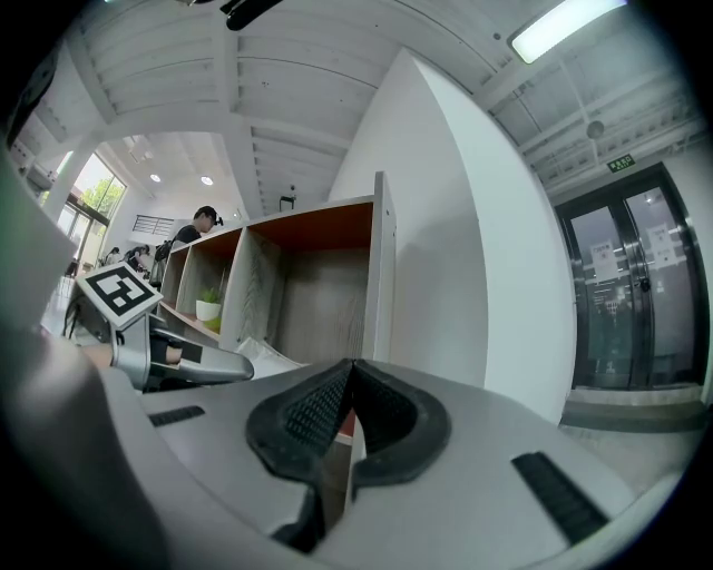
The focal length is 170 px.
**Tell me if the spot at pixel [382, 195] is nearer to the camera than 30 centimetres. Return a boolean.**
true

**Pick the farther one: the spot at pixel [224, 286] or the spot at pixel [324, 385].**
the spot at pixel [224, 286]

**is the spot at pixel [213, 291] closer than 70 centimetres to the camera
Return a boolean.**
true

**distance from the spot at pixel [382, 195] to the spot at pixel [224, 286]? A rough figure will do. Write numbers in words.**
fifty-five centimetres

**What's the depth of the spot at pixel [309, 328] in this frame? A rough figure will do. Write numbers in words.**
thirty-three centimetres

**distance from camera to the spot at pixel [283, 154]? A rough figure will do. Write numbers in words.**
one hundred sixty-nine centimetres

